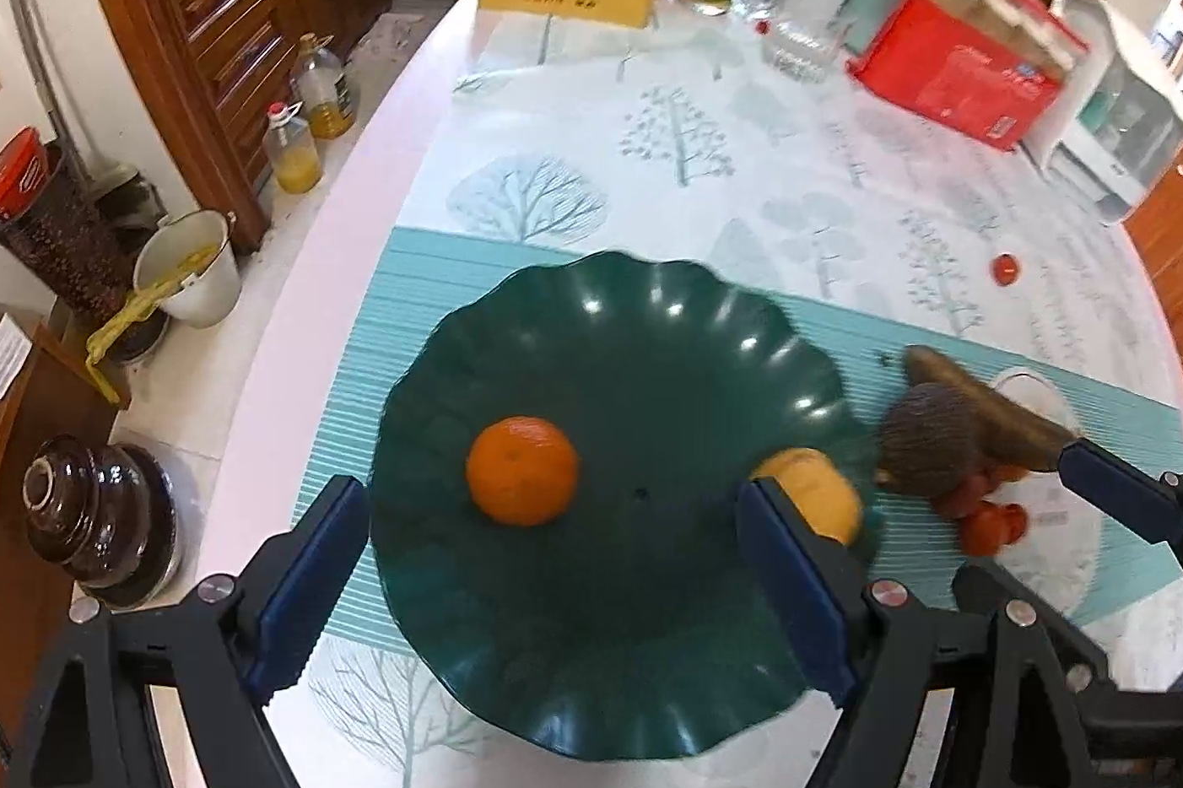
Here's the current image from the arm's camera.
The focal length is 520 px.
Is the small orange fruit located at (519,464)'s pixel column index in the image higher than the small yellow fruit located at (824,498)'s?
A: yes
B: no
B
When pixel columns are numbered from the right, which object has the smaller column index, the small yellow fruit located at (824,498) or the small orange fruit located at (519,464)?
A: the small yellow fruit
B: the small orange fruit
A
